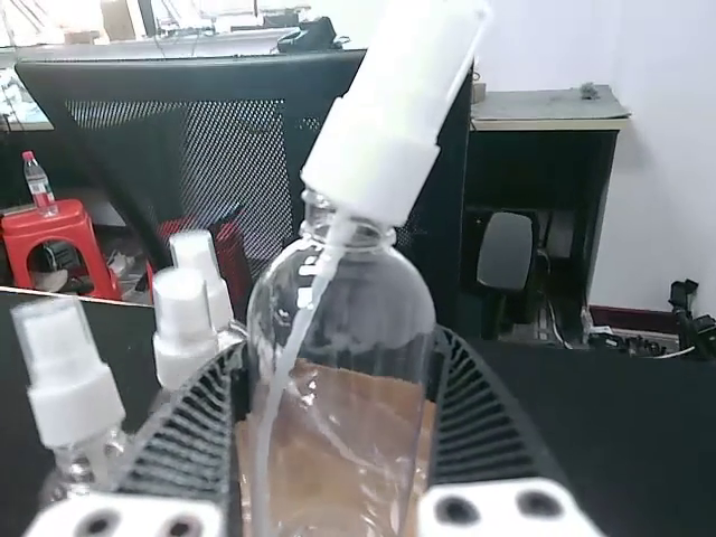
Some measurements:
1. Give me the range from the camera to the red stool at pixel column 56, row 226. A rough figure will do. Tell me briefly.
1506 mm from the camera.
2. What is the true 3D distance from the red stool at pixel column 56, row 226 to pixel column 614, row 491? A rough figure will do. Tell me briefly.
Looks like 1619 mm.
3. Find the difference in distance from the camera, pixel column 115, row 103 versus pixel column 445, row 384. A rough figure will do. Tell me briefly.
Pixel column 115, row 103 is 446 mm farther back.
4. Let me know how far beyond pixel column 313, row 104 pixel column 595, row 289 sits along the viewing direction. A rough figure will do. Tell me briefly.
Pixel column 595, row 289 sits 932 mm further back.
5. Can you measure pixel column 313, row 104 to pixel column 595, row 289? A rough figure will do. Tell me briefly.
Roughly 1196 mm in a straight line.
6. Camera distance of pixel column 614, row 491? A rough figure will do. Tell me briefly.
Looks like 254 mm.
